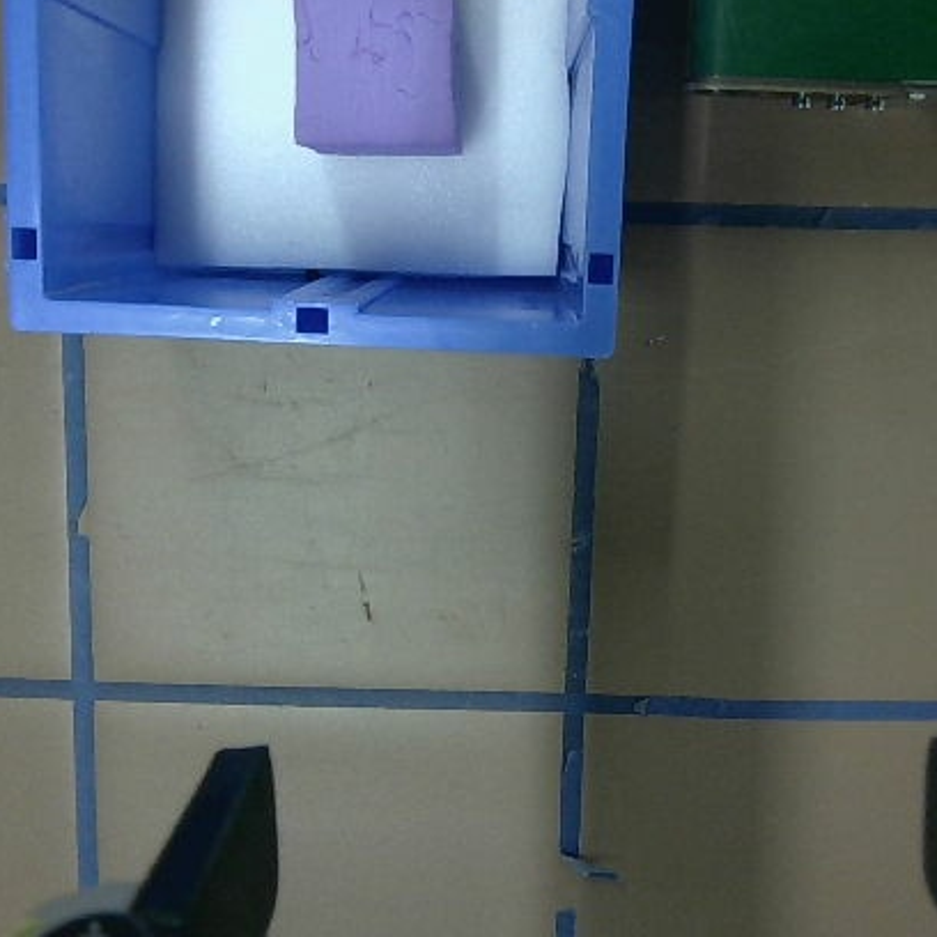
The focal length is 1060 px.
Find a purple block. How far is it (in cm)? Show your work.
Pixel: (377, 63)
Edges: (297, 66), (458, 66)
Span in pixels = 458 − 297 = 161 px
Physical span ≈ 5.8 cm
Distance from the camera = focal length × physical span / span in pixels = 1060 × 5.8 / 161 = 38.2 cm
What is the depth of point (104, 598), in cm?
51.5
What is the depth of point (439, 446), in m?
0.50
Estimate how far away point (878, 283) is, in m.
0.49
